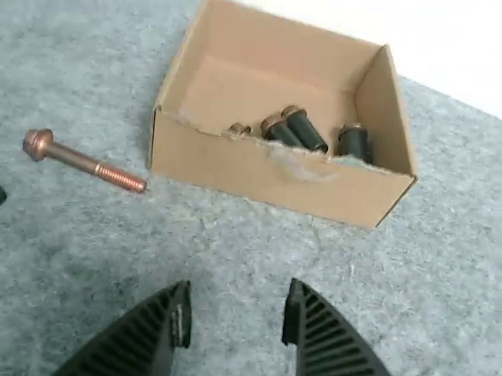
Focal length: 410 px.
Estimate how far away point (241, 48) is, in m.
0.341
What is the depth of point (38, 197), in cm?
22.7
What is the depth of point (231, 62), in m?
0.351
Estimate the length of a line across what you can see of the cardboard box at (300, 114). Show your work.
Real size ~ 14.9 cm
Endpoints: (165, 80), (410, 142)
Apparent size = sqrt((410 - 165)**2 + (142 - 80)**2) = 253 px
